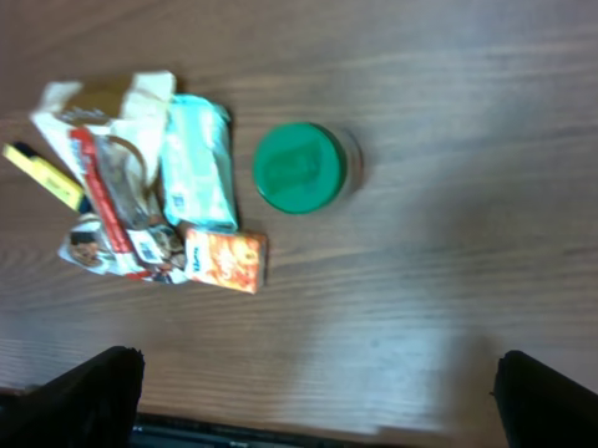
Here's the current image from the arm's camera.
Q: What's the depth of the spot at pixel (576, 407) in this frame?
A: 0.064 meters.
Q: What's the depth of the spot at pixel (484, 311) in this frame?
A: 0.340 meters.
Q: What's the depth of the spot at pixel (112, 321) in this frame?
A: 0.488 meters.
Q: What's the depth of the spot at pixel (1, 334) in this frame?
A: 0.560 meters.
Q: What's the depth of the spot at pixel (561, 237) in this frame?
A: 0.308 meters.
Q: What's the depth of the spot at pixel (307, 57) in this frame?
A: 0.351 meters.
